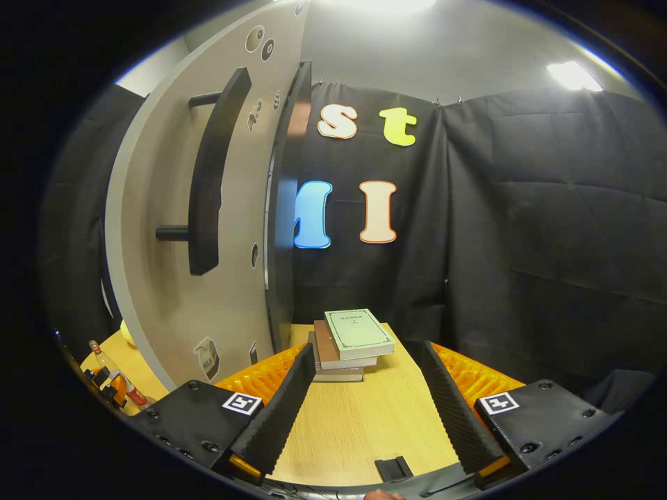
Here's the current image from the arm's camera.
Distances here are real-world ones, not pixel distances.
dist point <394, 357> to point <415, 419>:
265 mm.
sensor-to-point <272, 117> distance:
318 mm.
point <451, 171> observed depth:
833 mm.
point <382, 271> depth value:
923 mm.
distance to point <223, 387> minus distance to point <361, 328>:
-540 mm.
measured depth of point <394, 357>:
590 mm.
